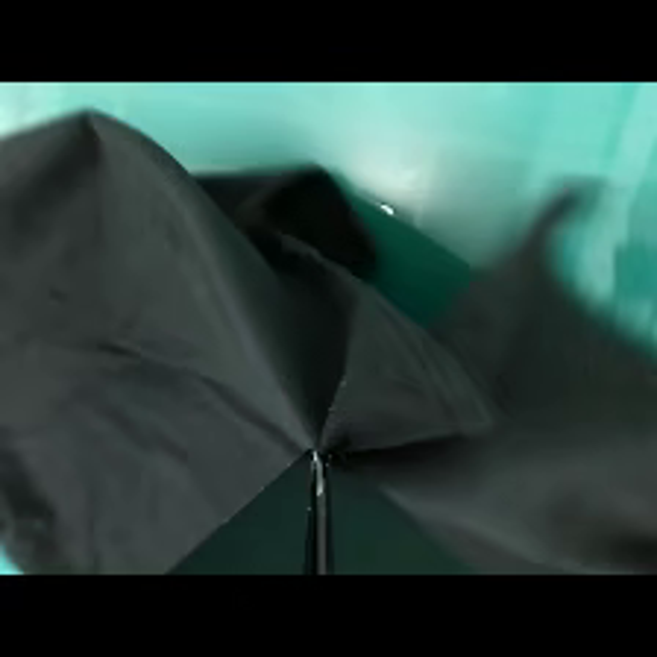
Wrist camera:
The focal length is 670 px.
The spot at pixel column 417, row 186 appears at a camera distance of 335 mm.
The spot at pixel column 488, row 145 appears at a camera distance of 319 mm.
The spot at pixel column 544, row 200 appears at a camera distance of 313 mm.
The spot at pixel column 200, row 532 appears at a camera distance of 375 mm.
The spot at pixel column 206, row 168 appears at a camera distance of 376 mm.
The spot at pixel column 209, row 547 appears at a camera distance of 113 mm.
